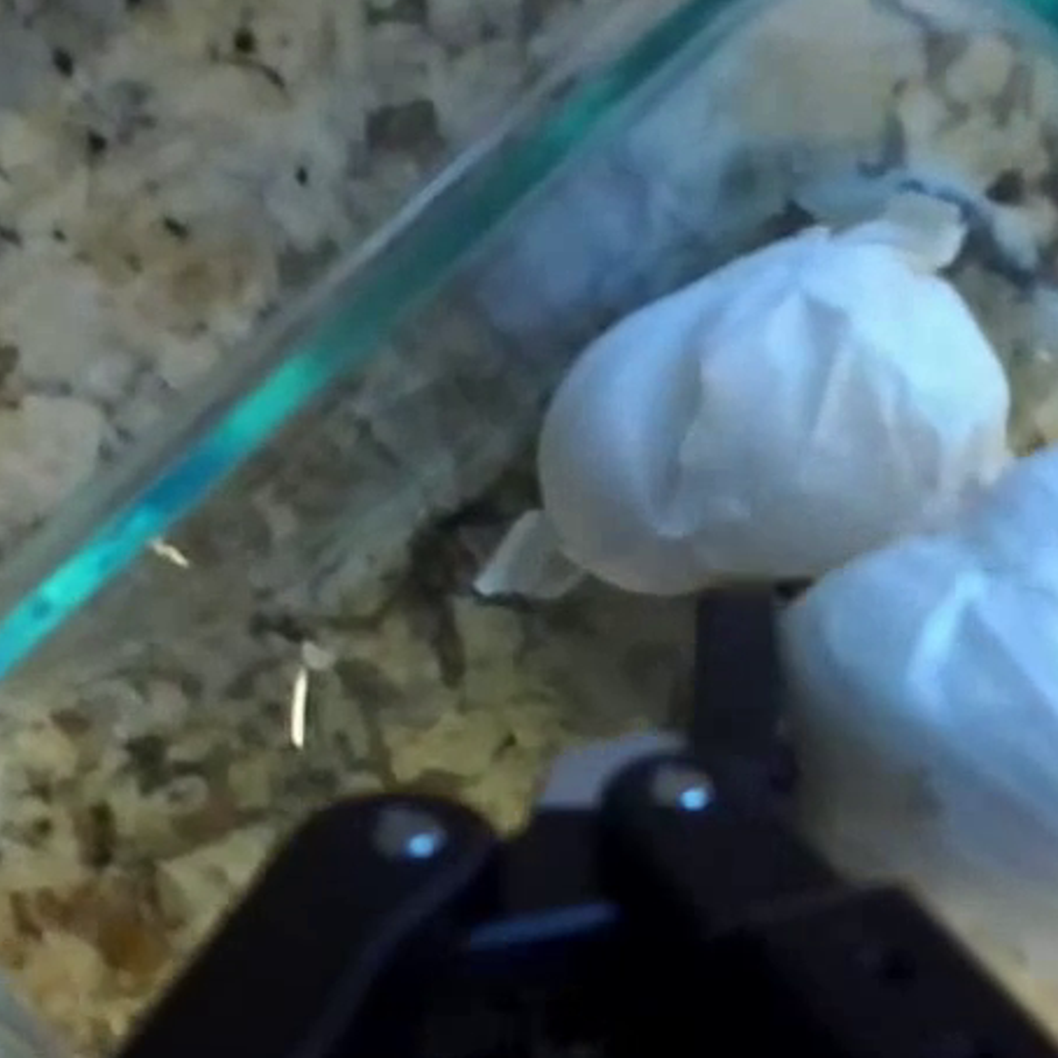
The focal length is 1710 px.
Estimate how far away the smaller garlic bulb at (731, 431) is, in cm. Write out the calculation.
Actual size ≈ 5.5 cm
Endpoints: (542, 503), (987, 336)
Size in the image = sqrt((987 - 542)^2 + (503 - 336)^2) = 475 px
Depth = focal length * actual size / size in the image = 1710 * 5.5 / 475 = 19.8 cm
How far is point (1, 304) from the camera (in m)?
0.233
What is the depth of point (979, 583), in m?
0.140
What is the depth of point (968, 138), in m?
0.215
